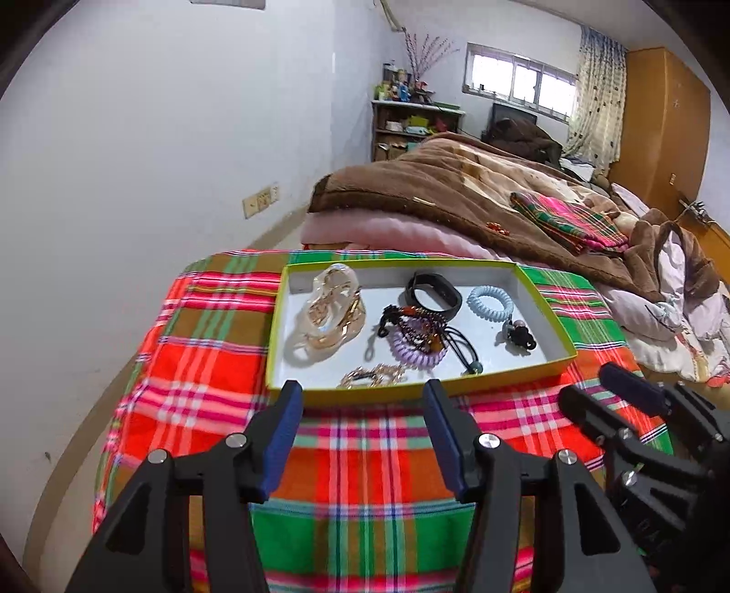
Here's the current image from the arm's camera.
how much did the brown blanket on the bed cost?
can't tell the price of the blanket from a photo.

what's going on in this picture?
dark gripper fingers are in front of a yellow-rimmed white tray of hair ties and other small accessories on a plaid cloth, with a messy bed and a wooden cabinet behind.

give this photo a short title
hair accessories on a plaid cloth

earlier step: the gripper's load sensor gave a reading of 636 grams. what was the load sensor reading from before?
it read 636 grams.

Looking at this photo, what's the depth of the yellow-rimmed white tray near <543, 367>, in centimeters? Answer in a sentence.
The estimated depth of the yellow-rimmed white tray near <543, 367> from the camera is 21 cm.

